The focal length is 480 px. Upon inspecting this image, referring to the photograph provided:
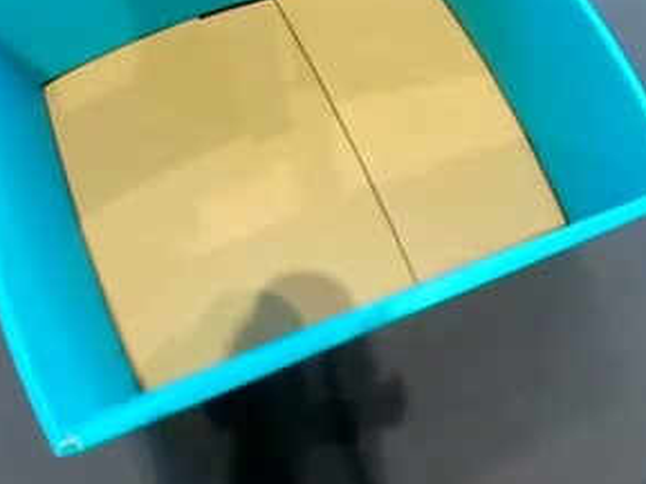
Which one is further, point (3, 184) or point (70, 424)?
point (3, 184)

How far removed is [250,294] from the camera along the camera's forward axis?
0.327 meters

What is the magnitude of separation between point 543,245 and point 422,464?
198 millimetres

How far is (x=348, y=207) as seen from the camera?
13.58 inches

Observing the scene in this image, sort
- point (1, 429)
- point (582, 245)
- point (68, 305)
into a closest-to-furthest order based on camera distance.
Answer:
point (68, 305), point (1, 429), point (582, 245)

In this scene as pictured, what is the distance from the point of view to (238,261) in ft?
1.085

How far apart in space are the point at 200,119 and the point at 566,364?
344mm

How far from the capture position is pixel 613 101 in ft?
0.853

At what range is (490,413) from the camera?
1.072ft

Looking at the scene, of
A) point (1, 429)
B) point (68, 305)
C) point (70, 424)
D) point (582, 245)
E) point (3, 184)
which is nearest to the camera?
point (70, 424)

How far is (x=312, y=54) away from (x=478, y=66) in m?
0.141

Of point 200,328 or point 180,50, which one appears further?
point 180,50

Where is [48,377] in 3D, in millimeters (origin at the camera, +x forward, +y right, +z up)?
(183, -125, -55)

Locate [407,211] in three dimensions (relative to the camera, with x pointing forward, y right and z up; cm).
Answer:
(34.8, 6.1, 2.4)

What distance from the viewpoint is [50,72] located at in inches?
13.29

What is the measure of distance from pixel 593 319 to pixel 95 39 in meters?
0.464

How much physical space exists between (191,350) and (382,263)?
14.8 centimetres

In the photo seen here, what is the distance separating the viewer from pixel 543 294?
35.0 centimetres

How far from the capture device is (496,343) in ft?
1.109

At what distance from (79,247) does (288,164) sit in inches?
6.34

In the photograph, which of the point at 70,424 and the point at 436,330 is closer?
the point at 70,424

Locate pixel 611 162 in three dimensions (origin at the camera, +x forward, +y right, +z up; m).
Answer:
(0.283, 0.195, 0.066)

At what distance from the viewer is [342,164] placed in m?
0.351
